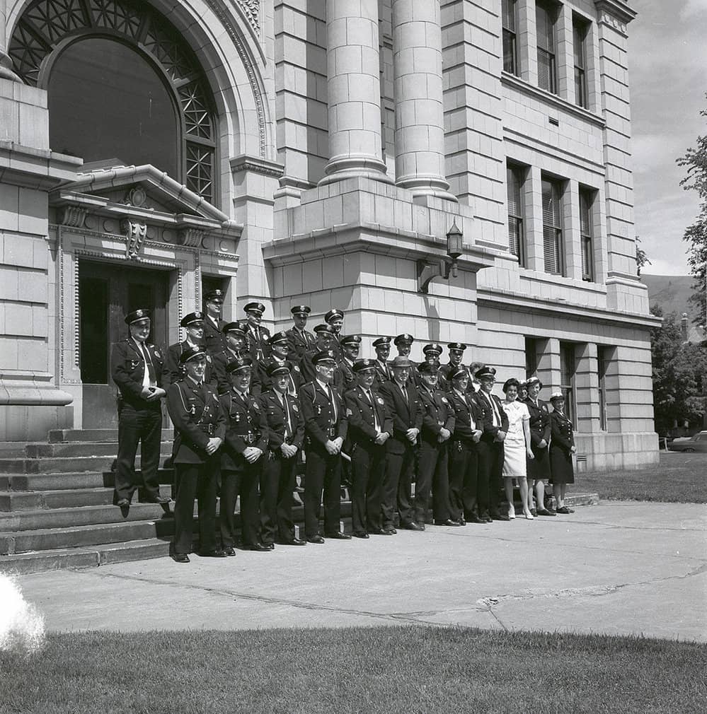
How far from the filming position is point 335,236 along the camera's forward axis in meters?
17.5

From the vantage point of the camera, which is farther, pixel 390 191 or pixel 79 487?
pixel 390 191

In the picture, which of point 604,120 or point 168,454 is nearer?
point 168,454

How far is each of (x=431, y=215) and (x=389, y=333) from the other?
2849 mm

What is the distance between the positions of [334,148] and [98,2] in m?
5.29

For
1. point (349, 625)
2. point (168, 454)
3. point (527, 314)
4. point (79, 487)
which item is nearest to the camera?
point (349, 625)

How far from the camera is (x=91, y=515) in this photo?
34.2ft

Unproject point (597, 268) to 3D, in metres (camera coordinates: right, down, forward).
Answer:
(7.57, -2.75, 28.11)

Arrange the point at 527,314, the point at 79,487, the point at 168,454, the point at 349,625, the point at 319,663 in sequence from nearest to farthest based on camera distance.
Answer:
1. the point at 319,663
2. the point at 349,625
3. the point at 79,487
4. the point at 168,454
5. the point at 527,314

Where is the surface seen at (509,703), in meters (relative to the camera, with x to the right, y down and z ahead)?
(0.82, 1.81, 4.74)

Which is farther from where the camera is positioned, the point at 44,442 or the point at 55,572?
the point at 44,442

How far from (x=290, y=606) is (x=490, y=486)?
7299 millimetres

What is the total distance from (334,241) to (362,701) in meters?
13.4

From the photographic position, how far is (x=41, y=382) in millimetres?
13891

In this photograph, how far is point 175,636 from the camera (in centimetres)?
613

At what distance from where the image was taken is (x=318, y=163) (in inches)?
792

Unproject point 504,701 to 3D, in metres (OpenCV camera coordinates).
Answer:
(0.80, 1.82, 4.78)

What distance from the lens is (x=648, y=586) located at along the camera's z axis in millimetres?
8180

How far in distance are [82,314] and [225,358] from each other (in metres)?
4.71

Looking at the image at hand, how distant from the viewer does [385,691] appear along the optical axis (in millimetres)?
4973

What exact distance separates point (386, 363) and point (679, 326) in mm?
58542

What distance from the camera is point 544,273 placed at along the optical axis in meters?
25.5

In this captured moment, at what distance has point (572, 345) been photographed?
89.2ft
